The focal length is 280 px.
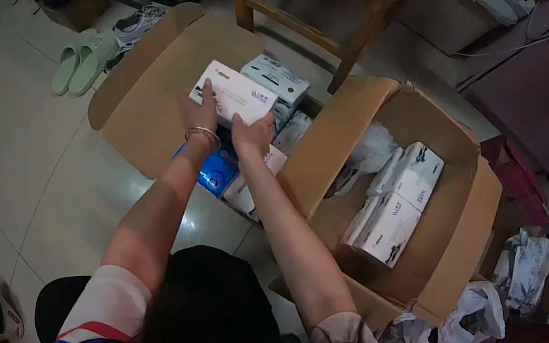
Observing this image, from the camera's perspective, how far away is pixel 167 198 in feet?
1.008

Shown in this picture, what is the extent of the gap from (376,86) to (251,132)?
0.261 meters

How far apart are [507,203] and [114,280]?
886 millimetres

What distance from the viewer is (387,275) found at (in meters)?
0.525

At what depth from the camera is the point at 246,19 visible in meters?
0.684

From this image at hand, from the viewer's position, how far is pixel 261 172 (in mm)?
390

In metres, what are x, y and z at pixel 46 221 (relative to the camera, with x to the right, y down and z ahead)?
(-0.663, 0.135, 0.609)

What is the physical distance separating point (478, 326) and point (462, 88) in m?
0.727

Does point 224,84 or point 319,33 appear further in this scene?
point 319,33

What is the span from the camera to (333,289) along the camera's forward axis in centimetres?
29.0

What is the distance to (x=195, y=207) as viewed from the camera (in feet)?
2.244

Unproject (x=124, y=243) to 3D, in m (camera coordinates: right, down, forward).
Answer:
(-0.151, 0.071, 0.247)

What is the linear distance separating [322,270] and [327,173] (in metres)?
0.181

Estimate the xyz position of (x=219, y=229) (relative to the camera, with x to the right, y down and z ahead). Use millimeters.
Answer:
(-132, 139, 660)

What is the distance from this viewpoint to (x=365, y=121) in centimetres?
45.7

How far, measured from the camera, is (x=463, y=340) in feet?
1.575

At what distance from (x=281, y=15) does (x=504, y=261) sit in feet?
3.012

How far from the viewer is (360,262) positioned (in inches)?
24.13

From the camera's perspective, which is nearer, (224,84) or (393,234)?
(224,84)

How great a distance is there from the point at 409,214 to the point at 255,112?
38.5 centimetres

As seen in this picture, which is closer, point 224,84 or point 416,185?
point 224,84
